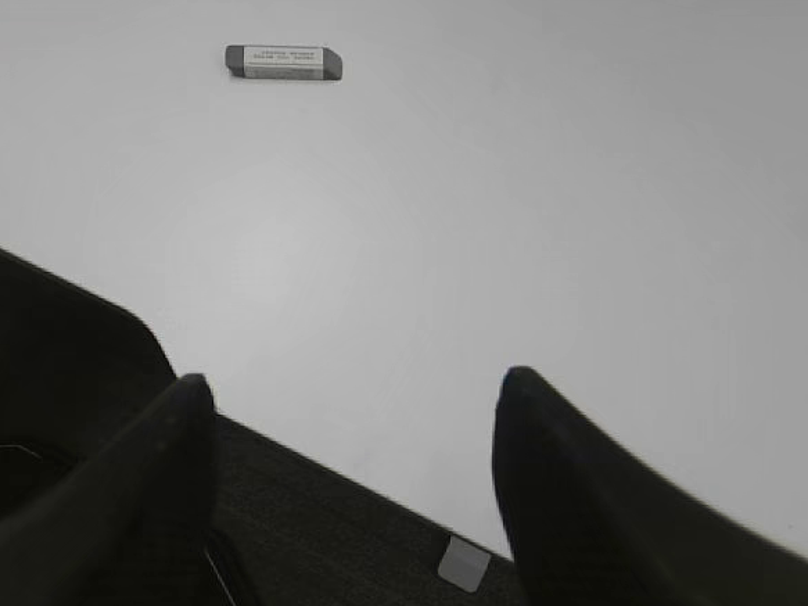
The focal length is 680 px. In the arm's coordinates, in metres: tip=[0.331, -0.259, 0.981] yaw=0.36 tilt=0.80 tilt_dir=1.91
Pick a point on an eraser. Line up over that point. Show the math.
Eraser: at (284, 61)
Spot straight below the gripper: (340, 534)
Gap right in the picture ≈ -0.032 m
Gap up in the picture ≈ 0.230 m
Picture right, in the arm's axes = (cos(yaw), sin(yaw)) = (cos(0.36), sin(0.36)) = (0.936, 0.352)
Picture up, in the arm's axes = (-sin(yaw), cos(yaw)) = (-0.352, 0.936)
Move = gap right × picture right + gap up × picture up = -0.032 × (0.936, 0.352) + 0.230 × (-0.352, 0.936) = (-0.111, 0.204) m
New position = tip + move = (0.331, -0.259) + (-0.111, 0.204) = (0.220, -0.055) m
Distance to move = √((-0.111)² + 0.204²) = 0.232 m
Lined up before moving (within 0.02 m)? 0.232 ≥ 0.02, so no
